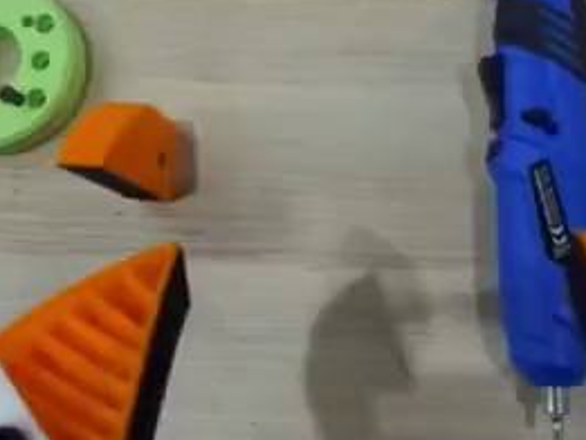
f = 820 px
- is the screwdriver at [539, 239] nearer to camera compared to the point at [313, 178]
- yes
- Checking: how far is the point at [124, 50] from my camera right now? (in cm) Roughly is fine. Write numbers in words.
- forty-three centimetres
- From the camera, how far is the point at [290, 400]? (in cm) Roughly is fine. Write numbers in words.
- thirty-nine centimetres
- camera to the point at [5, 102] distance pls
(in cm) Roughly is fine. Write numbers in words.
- forty-one centimetres
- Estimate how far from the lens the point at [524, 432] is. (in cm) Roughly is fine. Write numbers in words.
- thirty-seven centimetres
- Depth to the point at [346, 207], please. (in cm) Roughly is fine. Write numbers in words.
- forty centimetres
